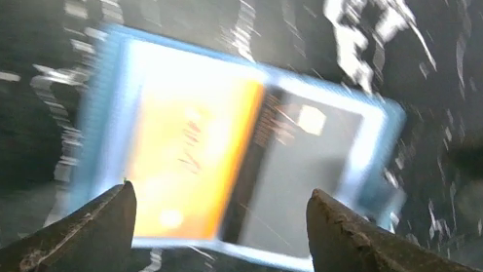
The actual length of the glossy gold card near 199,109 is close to 82 mm.
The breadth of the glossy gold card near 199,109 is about 53 mm.
